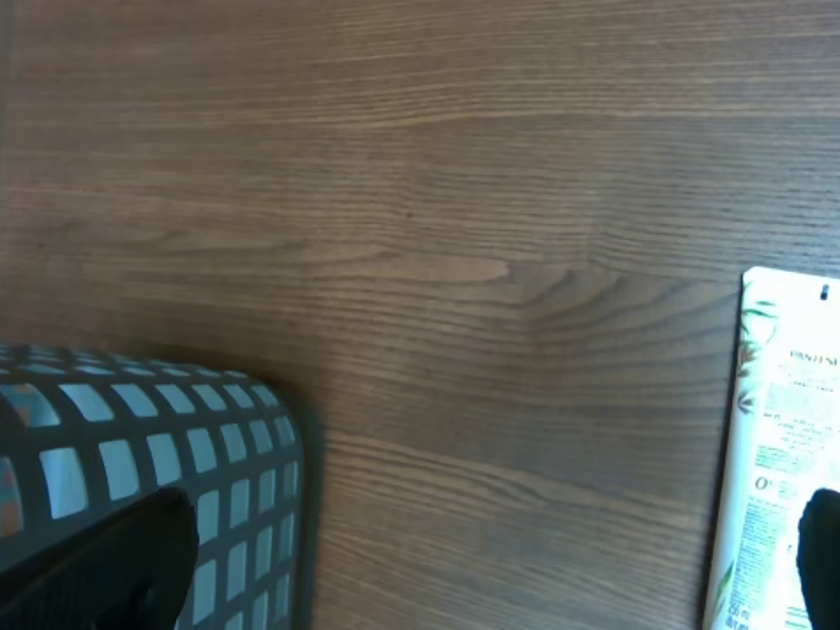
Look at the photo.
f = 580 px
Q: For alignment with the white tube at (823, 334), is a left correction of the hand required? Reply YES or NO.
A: NO
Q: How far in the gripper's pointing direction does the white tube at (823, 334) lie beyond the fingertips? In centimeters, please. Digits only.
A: 17.6
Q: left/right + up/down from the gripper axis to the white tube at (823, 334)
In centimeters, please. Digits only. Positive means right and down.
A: [16.3, 5.7]
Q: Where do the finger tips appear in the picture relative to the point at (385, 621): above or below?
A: above
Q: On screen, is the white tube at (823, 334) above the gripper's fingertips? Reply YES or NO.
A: YES
